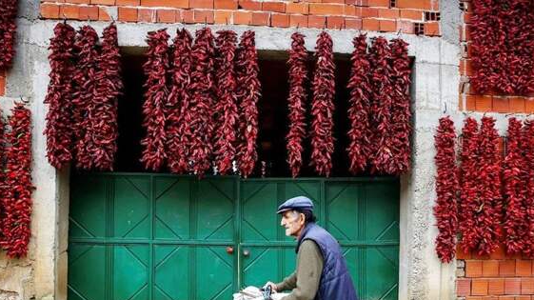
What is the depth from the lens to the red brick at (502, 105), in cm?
562.9
